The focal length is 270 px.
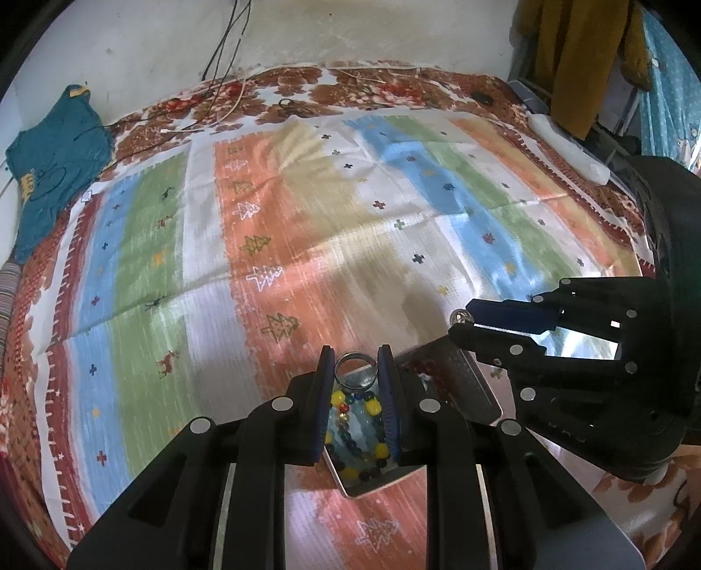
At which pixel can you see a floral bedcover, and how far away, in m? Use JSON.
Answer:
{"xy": [394, 88], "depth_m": 0.695}

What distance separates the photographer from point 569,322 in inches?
4.66

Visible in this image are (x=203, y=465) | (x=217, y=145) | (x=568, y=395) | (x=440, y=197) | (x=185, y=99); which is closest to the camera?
(x=203, y=465)

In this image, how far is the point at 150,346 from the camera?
0.774ft

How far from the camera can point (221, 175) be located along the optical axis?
0.403 meters

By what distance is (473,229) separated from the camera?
38.7 centimetres

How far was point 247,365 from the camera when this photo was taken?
245 mm

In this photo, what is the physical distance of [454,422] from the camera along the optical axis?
68 mm

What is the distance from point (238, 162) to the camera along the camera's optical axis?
1.401ft

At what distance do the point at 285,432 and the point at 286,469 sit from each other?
0.173 meters

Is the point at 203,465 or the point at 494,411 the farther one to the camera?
the point at 494,411

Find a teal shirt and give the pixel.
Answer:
[47, 162]

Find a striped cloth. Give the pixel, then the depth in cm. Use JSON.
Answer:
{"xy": [306, 245], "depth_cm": 33.2}

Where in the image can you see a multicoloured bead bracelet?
[357, 431]

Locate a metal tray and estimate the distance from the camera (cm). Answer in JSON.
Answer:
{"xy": [475, 387], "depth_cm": 20.4}

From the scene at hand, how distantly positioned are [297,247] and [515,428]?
1.014 feet

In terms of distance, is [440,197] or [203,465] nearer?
[203,465]

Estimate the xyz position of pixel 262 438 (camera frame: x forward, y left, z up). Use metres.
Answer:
(0.061, 0.025, -0.040)

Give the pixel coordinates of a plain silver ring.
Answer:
(356,372)

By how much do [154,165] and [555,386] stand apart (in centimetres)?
69.9

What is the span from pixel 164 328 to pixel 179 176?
1.059 ft

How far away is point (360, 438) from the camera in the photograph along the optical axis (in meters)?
0.218

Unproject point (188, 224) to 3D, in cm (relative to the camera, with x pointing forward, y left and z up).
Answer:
(33.9, 25.0, 9.7)
